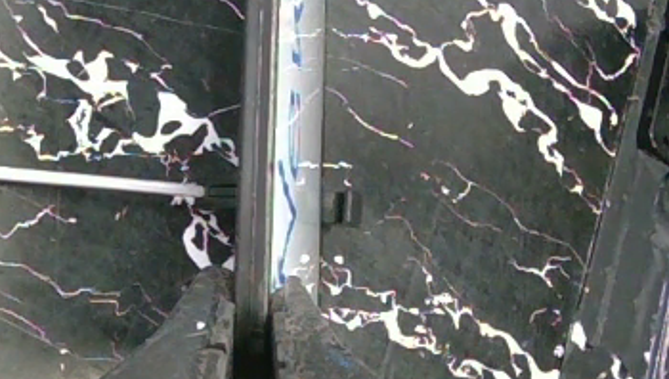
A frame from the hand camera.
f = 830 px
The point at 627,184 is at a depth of 49 centimeters.
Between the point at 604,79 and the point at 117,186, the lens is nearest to the point at 117,186.
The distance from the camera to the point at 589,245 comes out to 46 centimeters.
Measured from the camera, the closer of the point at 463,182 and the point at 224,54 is the point at 224,54.
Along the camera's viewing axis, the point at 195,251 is 33 centimeters out.
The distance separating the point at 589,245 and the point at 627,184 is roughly 5 centimeters.
